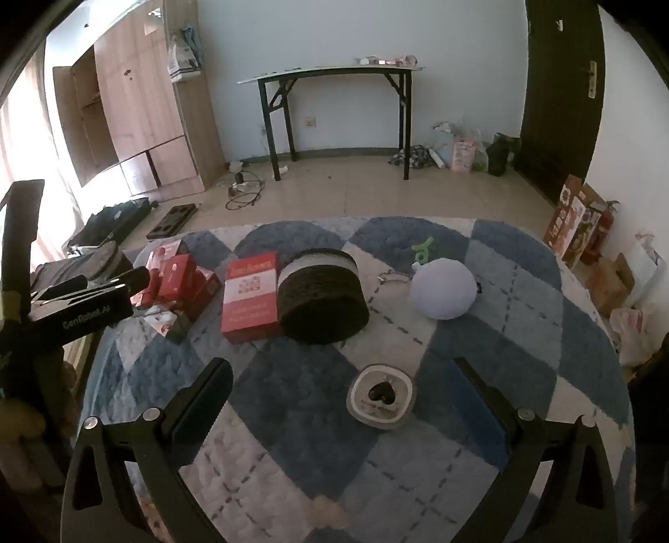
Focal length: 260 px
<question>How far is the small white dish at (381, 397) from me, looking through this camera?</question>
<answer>173mm</answer>
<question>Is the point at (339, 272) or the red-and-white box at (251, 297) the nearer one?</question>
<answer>the point at (339, 272)</answer>
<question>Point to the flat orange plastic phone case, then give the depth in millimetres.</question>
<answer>not in the image</answer>
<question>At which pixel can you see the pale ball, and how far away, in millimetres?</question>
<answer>(443, 288), 222mm</answer>
